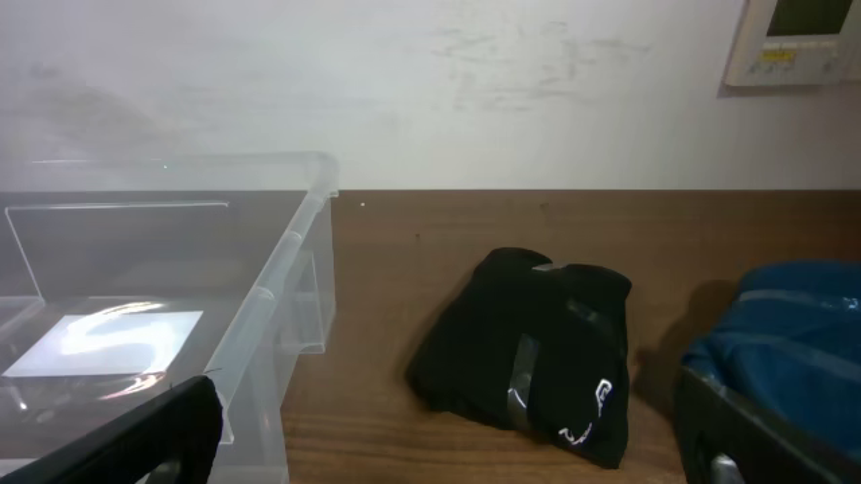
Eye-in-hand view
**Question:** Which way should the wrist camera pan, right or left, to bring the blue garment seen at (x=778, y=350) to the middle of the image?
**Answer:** Right

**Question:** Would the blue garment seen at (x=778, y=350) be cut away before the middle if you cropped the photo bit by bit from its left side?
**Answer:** No

